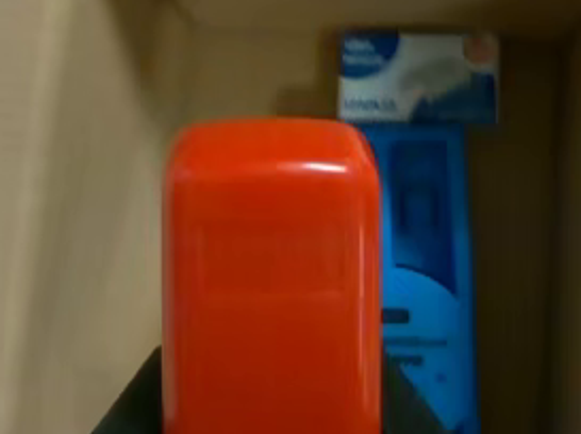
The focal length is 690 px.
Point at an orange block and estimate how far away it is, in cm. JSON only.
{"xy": [273, 186], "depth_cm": 6.0}
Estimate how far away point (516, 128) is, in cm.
23.6
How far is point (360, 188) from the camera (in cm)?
6.1
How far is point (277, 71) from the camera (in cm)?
25.3
